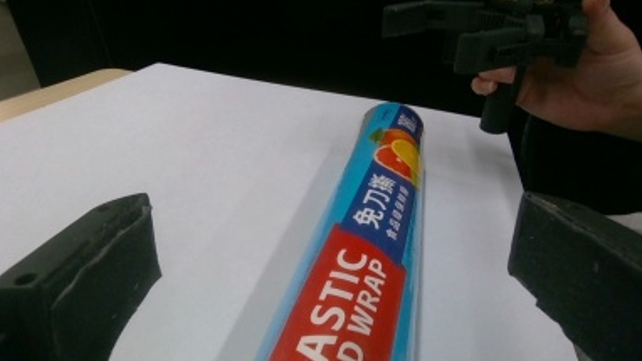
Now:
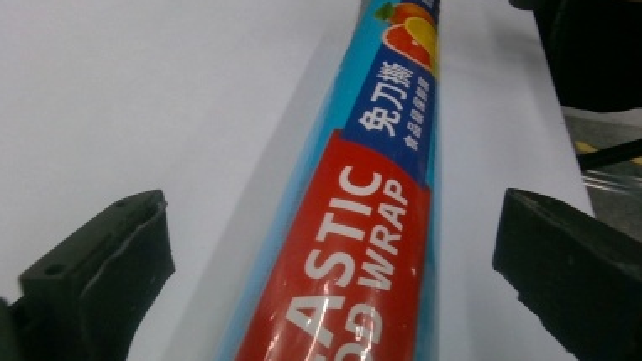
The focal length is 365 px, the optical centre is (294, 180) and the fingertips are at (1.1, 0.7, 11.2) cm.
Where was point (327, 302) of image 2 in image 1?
[325, 339]
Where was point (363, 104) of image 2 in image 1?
[357, 205]
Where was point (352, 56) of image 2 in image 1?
[350, 167]
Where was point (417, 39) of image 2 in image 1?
[400, 157]
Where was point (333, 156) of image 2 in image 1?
[333, 242]
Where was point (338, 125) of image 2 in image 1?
[338, 219]
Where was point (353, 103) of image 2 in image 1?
[350, 204]
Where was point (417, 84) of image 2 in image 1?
[399, 191]
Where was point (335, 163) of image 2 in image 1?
[334, 246]
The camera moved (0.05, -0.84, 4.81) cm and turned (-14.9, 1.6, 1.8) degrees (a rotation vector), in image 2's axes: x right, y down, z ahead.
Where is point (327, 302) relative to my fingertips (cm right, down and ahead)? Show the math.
In image 1: (325, 339)
Lens distortion: small
Corrected for the turn = (325, 339) rotated by (14.9, -1.6, -1.8) degrees = (316, 234)
Parallax in y = 234 - 302 = -68 px
Pixels from centre = 234 - 180 = 54 px
Depth = (focal length * move down - pixels from centre * move ahead) / parallax = (365 * (-0.84) - 54 * 4.81) / (-68) = (-306.6 - 259.74) / (-68) = -566.34 / (-68) = 8.3 cm
Right of the camera = (x - centre x) * depth / focal length = (327 - 294) * 8.3 / 365 = 0.8 cm
Down from the camera = (y - centre y) * depth / focal length = (302 - 180) * 8.3 / 365 = 2.8 cm
Offset = (right, down, depth) - fingertips = (0.8, 2.8, 8.3) - (1.1, 0.7, 11.2) = (-0.3, 2.1, -2.9) cm
Between the fingers? maybe
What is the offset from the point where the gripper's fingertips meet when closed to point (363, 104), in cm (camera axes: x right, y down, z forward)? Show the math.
In image 1: (357, 205)
Lens distortion: small
Corrected for the turn = (357, 205) rotated by (14.9, -1.6, -1.8) degrees = (347, 107)
Parallax in x = 347 - 363 = -16 px
Pixels from centre = 347 - 294 = 53 px
Depth = (focal length * move right - pixels from centre * move ahead) / parallax = (365 * 0.05 - 53 * 4.81) / (-16) = (18.25 - 254.93) / (-16) = -236.68 / (-16) = 14.8 cm
Right of the camera = (x - centre x) * depth / focal length = (363 - 294) * 14.8 / 365 = 2.8 cm
Down from the camera = (y - centre y) * depth / focal length = (104 - 180) * 14.8 / 365 = -3.1 cm
Offset = (right, down, depth) - fingertips = (2.8, -3.1, 14.8) - (1.1, 0.7, 11.2) = (1.7, -3.8, 3.6) cm
Between the fingers? no
